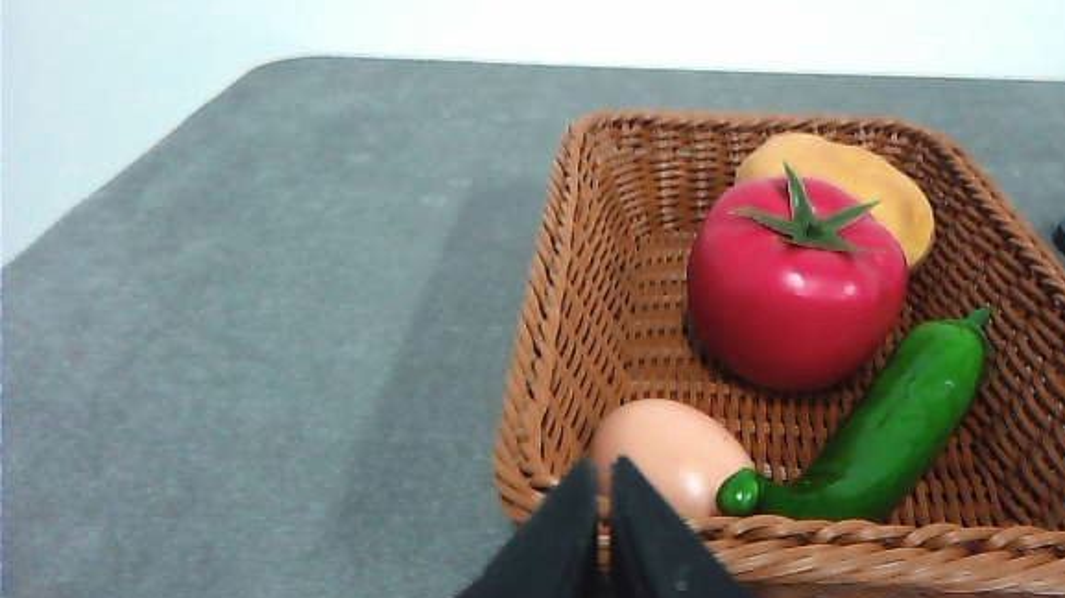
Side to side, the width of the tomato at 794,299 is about 77 mm.
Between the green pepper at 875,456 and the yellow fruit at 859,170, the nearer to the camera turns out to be the green pepper.
